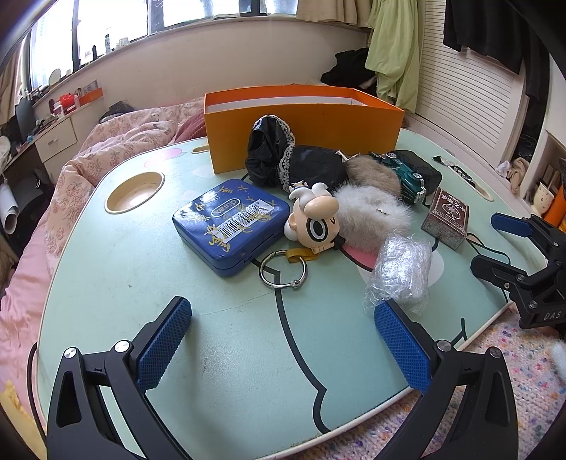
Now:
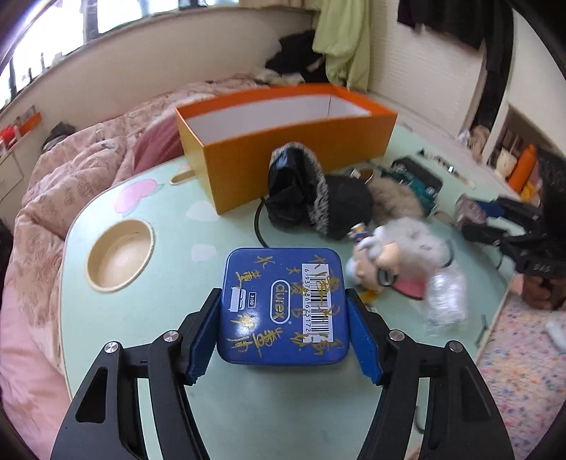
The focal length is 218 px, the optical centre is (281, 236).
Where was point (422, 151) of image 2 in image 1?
[439, 157]
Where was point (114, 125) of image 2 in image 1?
[169, 111]
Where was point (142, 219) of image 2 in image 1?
[160, 172]
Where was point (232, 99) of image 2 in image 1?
[255, 92]
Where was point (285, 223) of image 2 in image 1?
[258, 180]
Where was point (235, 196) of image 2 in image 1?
[230, 159]
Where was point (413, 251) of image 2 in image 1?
[362, 210]
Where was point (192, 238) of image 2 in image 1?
[188, 186]
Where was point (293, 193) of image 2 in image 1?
[263, 153]
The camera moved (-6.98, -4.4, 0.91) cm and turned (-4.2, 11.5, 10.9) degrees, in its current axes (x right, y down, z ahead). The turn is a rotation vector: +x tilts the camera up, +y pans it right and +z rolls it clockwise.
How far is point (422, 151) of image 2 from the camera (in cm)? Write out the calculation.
Same point in image 1: (439, 157)
Lens distortion: too large to triangulate
Depth by eye ≈ 28.3 cm
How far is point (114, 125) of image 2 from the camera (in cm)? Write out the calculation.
Same point in image 1: (169, 111)
Lens distortion: too large to triangulate
Depth by eye ≈ 57.3 cm
